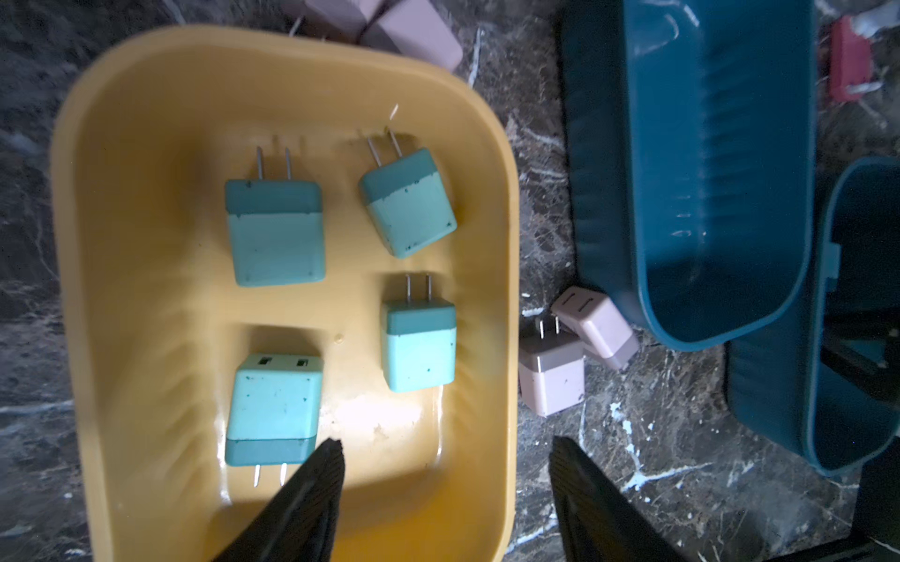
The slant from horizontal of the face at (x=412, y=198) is 3 deg.
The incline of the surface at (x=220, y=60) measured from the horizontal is 83 deg.
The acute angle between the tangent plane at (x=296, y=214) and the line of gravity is 88 deg.
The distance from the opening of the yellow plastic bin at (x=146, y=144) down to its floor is 6.2 centimeters.
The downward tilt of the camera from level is 69 deg.
